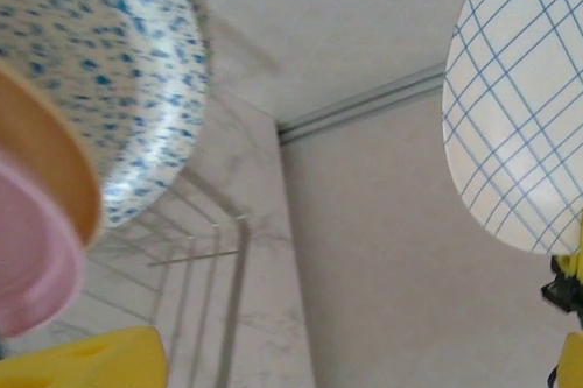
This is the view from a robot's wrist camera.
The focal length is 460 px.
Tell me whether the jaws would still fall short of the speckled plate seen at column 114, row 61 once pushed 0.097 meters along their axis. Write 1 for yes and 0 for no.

1

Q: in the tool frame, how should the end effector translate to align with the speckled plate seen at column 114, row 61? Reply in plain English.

It needs 0.145 meters to the left and 0.019 meters up.

